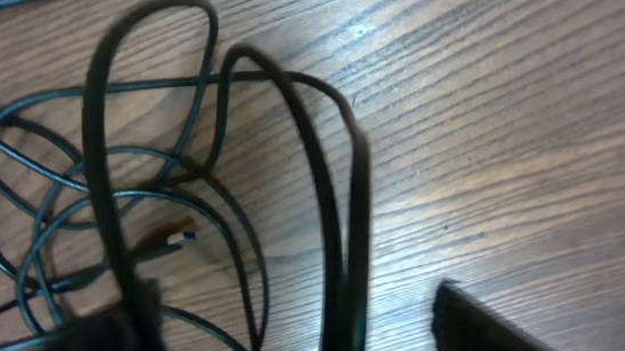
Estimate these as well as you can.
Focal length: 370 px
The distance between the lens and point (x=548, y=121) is 22.2 cm.
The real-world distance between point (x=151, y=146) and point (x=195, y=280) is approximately 9.0 cm.
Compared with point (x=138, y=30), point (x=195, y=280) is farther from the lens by 4.1 cm.
